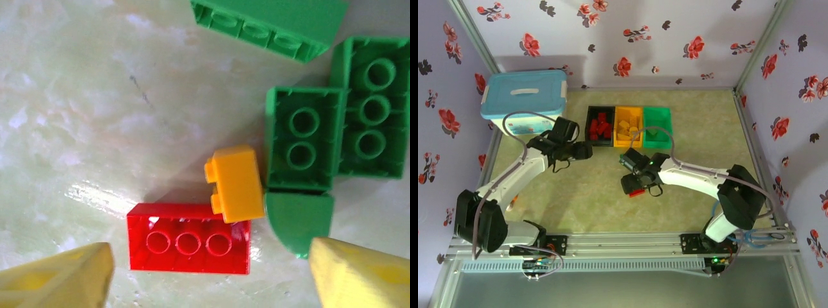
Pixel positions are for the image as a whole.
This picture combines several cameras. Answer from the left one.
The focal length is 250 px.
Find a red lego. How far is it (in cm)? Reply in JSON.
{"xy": [189, 240], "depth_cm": 13.2}
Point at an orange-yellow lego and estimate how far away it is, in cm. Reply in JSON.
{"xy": [238, 183], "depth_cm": 11.3}
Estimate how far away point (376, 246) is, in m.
0.145
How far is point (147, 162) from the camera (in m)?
0.147
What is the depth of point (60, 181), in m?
0.153
